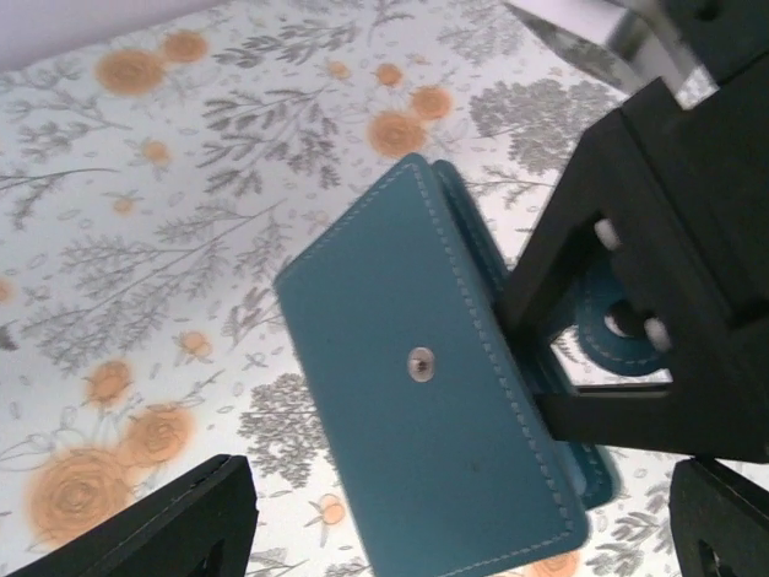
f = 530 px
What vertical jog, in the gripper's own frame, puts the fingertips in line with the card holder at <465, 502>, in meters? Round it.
Down by 0.03 m.
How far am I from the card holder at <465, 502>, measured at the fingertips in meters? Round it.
About 0.03 m.
